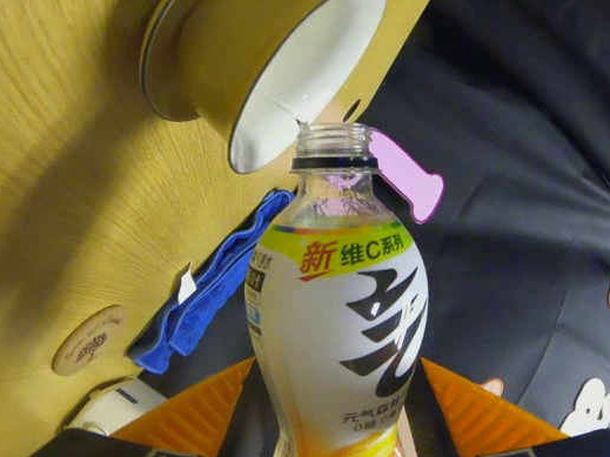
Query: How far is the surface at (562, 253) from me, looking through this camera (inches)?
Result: Approximately 34.1 inches.
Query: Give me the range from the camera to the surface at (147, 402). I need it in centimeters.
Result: Approximately 41.6 centimeters.
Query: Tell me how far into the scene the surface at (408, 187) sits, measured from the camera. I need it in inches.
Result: Approximately 33.5 inches.
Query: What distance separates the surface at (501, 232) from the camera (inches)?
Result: Approximately 33.7 inches.
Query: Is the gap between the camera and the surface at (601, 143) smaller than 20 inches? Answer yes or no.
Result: No.
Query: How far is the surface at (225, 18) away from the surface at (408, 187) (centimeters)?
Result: Approximately 80.7 centimeters.
